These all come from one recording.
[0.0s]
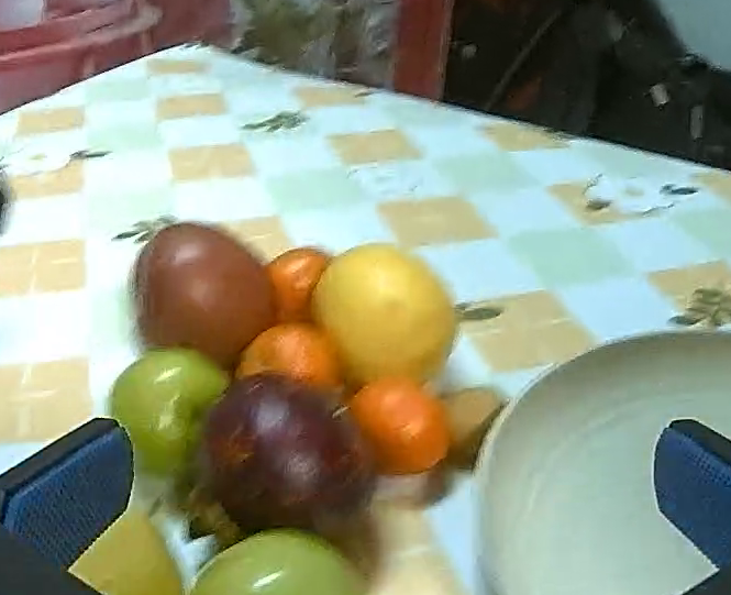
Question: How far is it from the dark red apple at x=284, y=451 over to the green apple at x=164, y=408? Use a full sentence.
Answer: Between the dark red apple at x=284, y=451 and the green apple at x=164, y=408, the distance is 0.059 meters.

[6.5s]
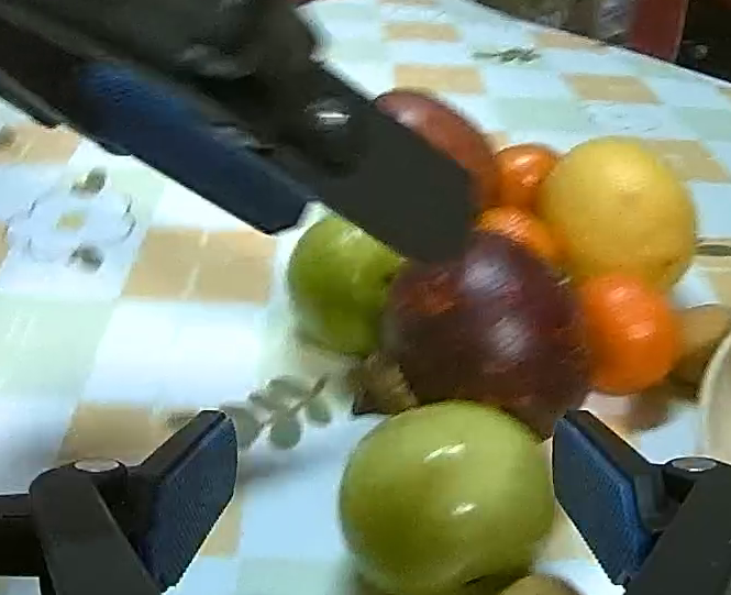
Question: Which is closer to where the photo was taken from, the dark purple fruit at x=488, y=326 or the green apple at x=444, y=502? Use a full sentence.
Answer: When the dark purple fruit at x=488, y=326 and the green apple at x=444, y=502 are compared by distance to the camera, the closer is the green apple.

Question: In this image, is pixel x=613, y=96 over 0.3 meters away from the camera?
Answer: yes

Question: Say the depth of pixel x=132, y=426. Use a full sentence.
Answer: Seen from the camera, pixel x=132, y=426 lies at a depth of 0.228 meters.

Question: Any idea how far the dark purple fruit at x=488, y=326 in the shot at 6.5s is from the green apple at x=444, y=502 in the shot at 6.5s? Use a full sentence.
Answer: Going straight from the dark purple fruit at x=488, y=326 in the shot at 6.5s to the green apple at x=444, y=502 in the shot at 6.5s covers 0.054 meters.

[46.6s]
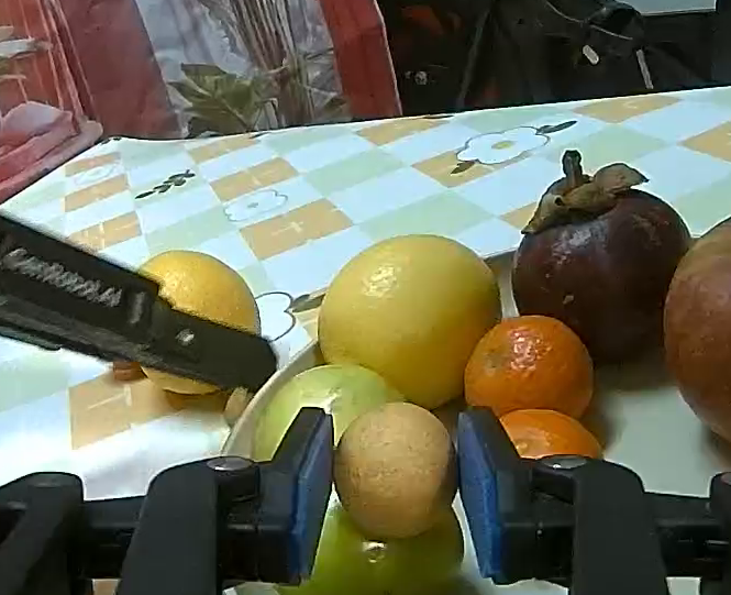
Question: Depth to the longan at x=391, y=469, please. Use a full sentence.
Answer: The distance between the lens and the longan at x=391, y=469 is 0.129 meters.

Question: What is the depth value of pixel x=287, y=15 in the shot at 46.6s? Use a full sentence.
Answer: Pixel x=287, y=15 in the shot at 46.6s is at a depth of 1.200 meters.

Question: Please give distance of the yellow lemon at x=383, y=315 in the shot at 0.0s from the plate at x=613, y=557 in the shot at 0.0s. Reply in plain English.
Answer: Straight-line distance, the yellow lemon at x=383, y=315 in the shot at 0.0s to the plate at x=613, y=557 in the shot at 0.0s: 0.120 meters.

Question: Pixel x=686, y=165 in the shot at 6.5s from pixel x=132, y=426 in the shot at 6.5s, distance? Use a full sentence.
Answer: A straight line from pixel x=686, y=165 in the shot at 6.5s to pixel x=132, y=426 in the shot at 6.5s would be 0.298 meters long.

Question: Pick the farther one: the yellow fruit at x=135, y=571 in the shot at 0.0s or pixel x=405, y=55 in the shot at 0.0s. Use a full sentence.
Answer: Given the yellow fruit at x=135, y=571 in the shot at 0.0s and pixel x=405, y=55 in the shot at 0.0s, the farther one from the lens is pixel x=405, y=55 in the shot at 0.0s.

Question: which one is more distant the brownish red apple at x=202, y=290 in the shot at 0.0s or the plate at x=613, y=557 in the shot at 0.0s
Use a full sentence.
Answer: From the camera's viewpoint, the farther of the brownish red apple at x=202, y=290 in the shot at 0.0s and the plate at x=613, y=557 in the shot at 0.0s is the brownish red apple.

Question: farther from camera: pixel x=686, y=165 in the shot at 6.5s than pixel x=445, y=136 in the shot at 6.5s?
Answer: yes

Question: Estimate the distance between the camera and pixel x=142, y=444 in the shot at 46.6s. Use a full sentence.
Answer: The camera's distance to pixel x=142, y=444 in the shot at 46.6s comes out to 0.306 meters.

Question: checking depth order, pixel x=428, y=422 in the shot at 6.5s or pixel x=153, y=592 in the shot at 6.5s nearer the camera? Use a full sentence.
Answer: Between pixel x=153, y=592 in the shot at 6.5s and pixel x=428, y=422 in the shot at 6.5s, the nearer to the camera turns out to be pixel x=153, y=592 in the shot at 6.5s.

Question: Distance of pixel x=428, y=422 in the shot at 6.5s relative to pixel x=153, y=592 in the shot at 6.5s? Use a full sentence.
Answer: The vector from pixel x=153, y=592 in the shot at 6.5s to pixel x=428, y=422 in the shot at 6.5s has a length of 0.098 meters.

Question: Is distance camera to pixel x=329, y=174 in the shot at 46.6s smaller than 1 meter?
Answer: yes

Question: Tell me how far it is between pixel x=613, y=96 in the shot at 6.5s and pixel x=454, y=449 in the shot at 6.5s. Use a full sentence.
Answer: The actual distance between pixel x=613, y=96 in the shot at 6.5s and pixel x=454, y=449 in the shot at 6.5s is close to 0.378 meters.

